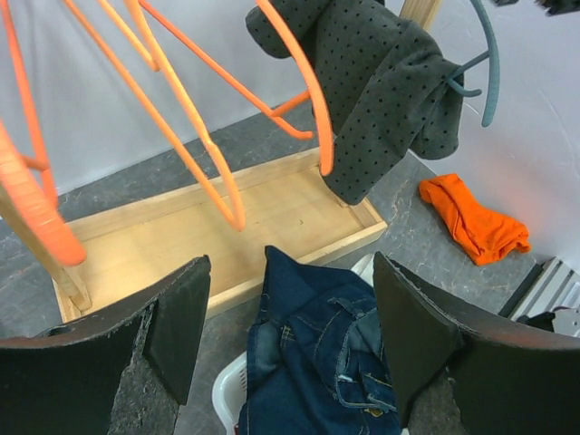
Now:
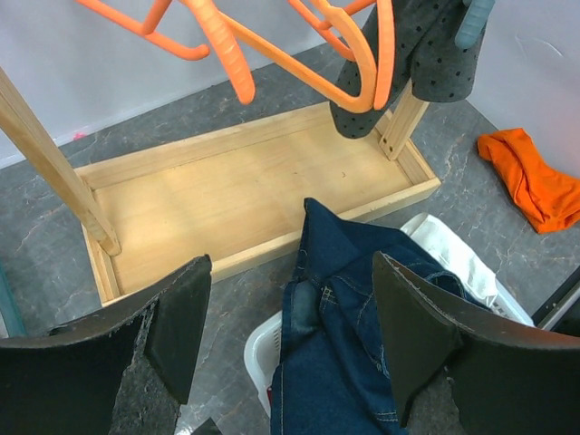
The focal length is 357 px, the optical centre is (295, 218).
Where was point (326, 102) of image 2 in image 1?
[283, 158]
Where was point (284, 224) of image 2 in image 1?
[247, 271]
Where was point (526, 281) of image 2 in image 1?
hidden
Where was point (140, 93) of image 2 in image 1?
[110, 156]
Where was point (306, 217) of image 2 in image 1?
[267, 264]
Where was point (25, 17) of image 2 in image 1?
[6, 97]
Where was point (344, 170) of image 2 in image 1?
[302, 218]
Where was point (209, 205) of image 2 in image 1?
[177, 256]
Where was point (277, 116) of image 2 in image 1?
[238, 172]
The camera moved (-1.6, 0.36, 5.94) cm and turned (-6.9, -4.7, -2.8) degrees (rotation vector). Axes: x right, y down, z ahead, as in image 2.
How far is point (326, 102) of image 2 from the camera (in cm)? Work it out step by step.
Match in image 1: (283, 158)
Lens distortion: small
With the camera's turn undone = (283, 158) rotated by (6.9, 4.7, 2.8) degrees = (317, 113)
Shift in y = 113 - 102 = 11 px
Pixels from centre = 113 - 218 = -105 px
Depth = (focal length * move down - pixels from centre * move ahead) / shift = (357 * 0.36 - (-105) * 5.94) / 11 = (128.52 - (-623.7)) / 11 = 752.22 / 11 = 68.4 cm
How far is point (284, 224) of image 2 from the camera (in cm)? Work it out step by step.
Match in image 1: (247, 271)
Lens distortion: small
With the camera's turn undone = (247, 271) rotated by (6.9, 4.7, 2.8) degrees = (275, 226)
Shift in x = 275 - 284 = -9 px, too small to triangulate
Depth ≈ 60.1 cm
